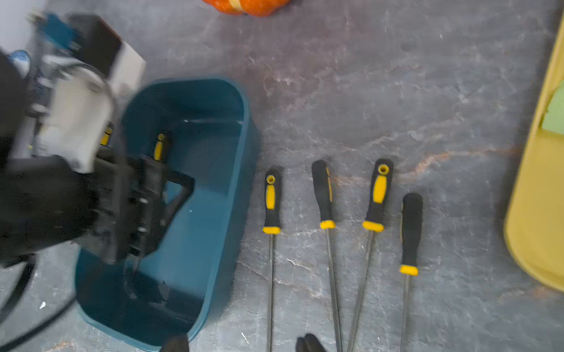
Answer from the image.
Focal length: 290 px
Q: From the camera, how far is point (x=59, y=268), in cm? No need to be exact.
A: 35 centimetres
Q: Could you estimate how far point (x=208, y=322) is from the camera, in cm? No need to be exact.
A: 23 centimetres
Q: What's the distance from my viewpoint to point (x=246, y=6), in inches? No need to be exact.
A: 13 inches
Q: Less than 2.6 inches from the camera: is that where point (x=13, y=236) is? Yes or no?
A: no
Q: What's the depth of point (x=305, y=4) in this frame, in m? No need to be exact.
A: 0.37 metres
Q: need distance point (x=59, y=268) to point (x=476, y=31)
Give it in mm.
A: 544 millimetres
